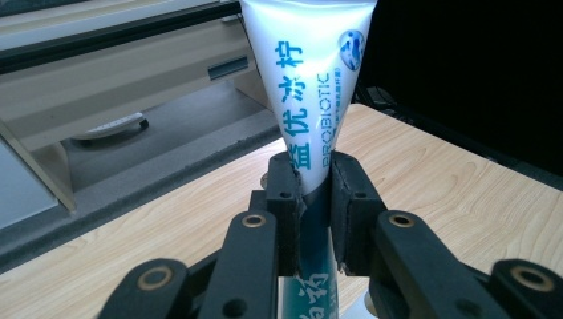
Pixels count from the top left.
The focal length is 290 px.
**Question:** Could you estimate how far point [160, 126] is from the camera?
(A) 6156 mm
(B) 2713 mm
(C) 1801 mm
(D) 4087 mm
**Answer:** C

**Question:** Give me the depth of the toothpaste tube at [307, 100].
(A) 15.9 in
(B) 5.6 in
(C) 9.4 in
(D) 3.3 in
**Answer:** D

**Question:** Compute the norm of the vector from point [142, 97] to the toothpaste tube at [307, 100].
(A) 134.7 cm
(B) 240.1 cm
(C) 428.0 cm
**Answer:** A

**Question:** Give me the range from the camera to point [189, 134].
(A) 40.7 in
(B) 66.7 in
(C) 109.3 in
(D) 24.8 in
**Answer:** B

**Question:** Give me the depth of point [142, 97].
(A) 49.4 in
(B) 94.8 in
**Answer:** A

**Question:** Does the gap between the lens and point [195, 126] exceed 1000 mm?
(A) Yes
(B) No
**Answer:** A

